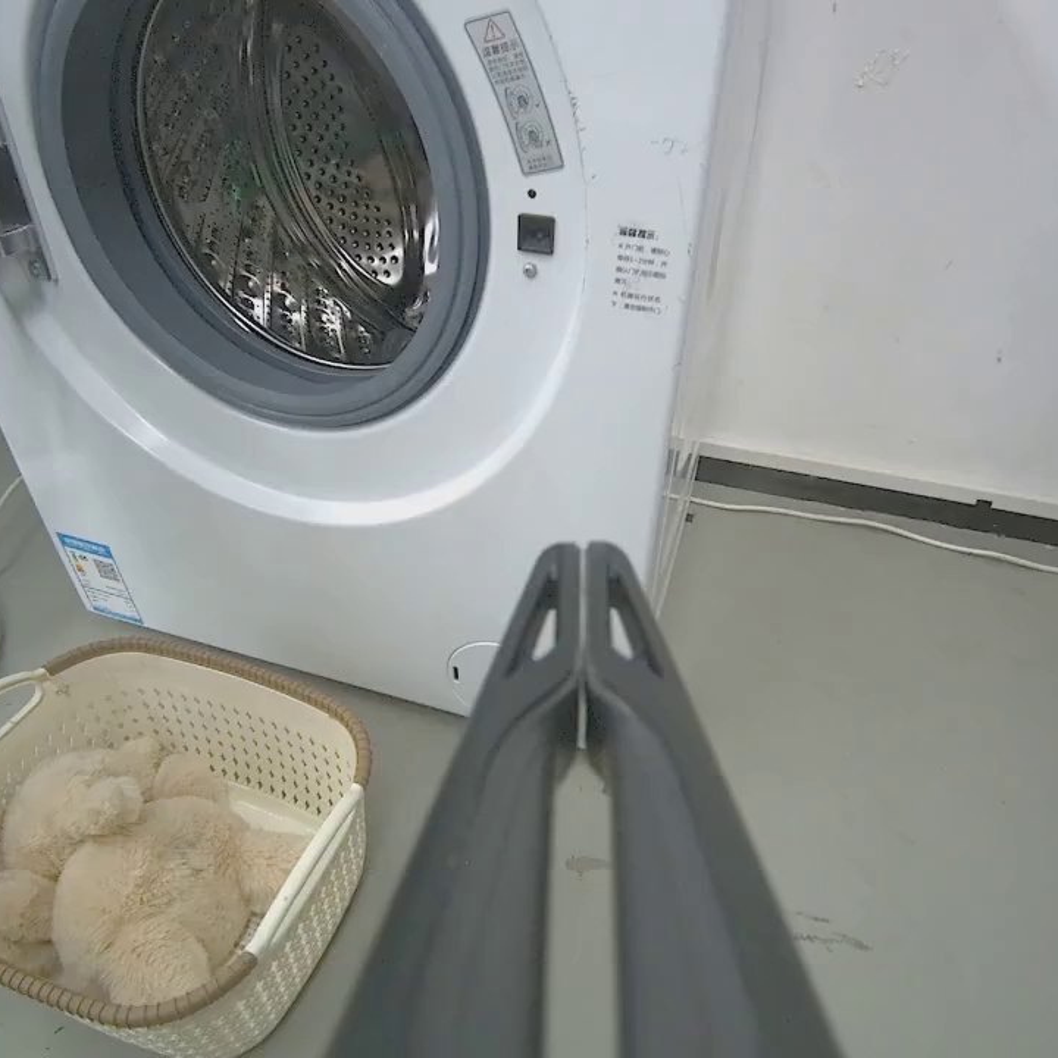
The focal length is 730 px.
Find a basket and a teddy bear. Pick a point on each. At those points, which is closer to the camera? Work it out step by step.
Basket: pixel (130, 688), depth ≈ 60.5 cm
Teddy bear: pixel (162, 891), depth ≈ 47.6 cm
Comparison: 47.6 < 60.5
Closer to the camera: teddy bear
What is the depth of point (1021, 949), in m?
0.565
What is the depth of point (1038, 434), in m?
0.907
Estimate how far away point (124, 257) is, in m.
0.542
